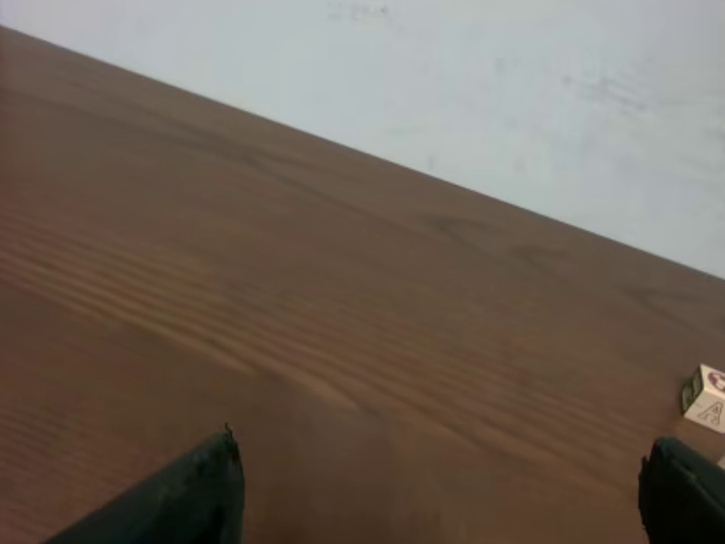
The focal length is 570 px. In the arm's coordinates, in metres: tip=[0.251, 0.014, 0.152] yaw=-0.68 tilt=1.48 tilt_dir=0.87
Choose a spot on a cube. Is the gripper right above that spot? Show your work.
Cube: at (711, 391)
Where the gripper would land: below the image
Error right in the image ≈ 0.235 m
Error up in the image ≈ 0.226 m
Image right, in the arm's axes = (cos(yaw), sin(yaw)) = (cos(-0.68), sin(-0.68)) = (0.778, -0.629)
Image up, in the arm's axes = (-sin(yaw), cos(yaw)) = (0.629, 0.778)
Move = error right * image right + error up * image up = 0.235 * (0.778, -0.629) + 0.226 * (0.629, 0.778) = (0.325, 0.028) m
Goal = tip + move = (0.251, 0.014) + (0.325, 0.028) = (0.576, 0.042) m
Distance to move = sqrt(0.325^2 + 0.028^2) = 0.326 m
Lined up (within 0.02 m)? 0.326 >= 0.02, so no
